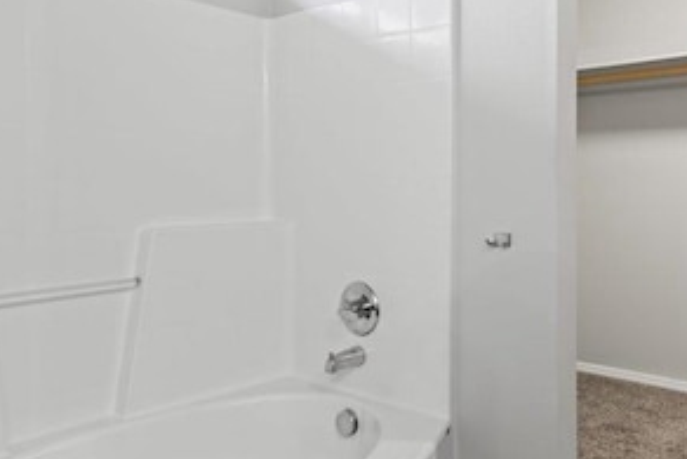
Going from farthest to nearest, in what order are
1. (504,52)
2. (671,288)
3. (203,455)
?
(671,288) > (203,455) > (504,52)

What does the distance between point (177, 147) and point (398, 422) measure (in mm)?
1159

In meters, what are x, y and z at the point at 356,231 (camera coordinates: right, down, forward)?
(0.06, 0.00, 2.20)

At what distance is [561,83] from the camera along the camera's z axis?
1646mm

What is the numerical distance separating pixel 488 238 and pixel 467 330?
0.97 feet

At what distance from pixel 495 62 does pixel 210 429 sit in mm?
1457

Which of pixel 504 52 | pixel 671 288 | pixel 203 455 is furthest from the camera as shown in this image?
pixel 671 288

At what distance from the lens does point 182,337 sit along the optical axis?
2203 mm

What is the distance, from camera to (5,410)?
185 centimetres

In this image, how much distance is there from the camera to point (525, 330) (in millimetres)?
1754

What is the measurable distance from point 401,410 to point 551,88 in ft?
3.58

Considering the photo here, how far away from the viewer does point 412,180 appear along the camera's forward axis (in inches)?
78.9

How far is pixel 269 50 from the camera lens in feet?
8.00

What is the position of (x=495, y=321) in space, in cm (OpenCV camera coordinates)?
(45, 26, 183)

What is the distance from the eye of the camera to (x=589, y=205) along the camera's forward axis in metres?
3.76

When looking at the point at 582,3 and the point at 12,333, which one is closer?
the point at 12,333

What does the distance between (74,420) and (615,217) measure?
2987 mm

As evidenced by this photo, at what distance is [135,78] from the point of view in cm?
210

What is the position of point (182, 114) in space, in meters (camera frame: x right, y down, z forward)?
(-0.53, -0.40, 2.23)

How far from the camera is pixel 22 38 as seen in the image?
6.11 feet

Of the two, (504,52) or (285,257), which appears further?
(285,257)

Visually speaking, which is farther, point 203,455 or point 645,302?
point 645,302

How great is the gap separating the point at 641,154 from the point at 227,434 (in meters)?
2.74
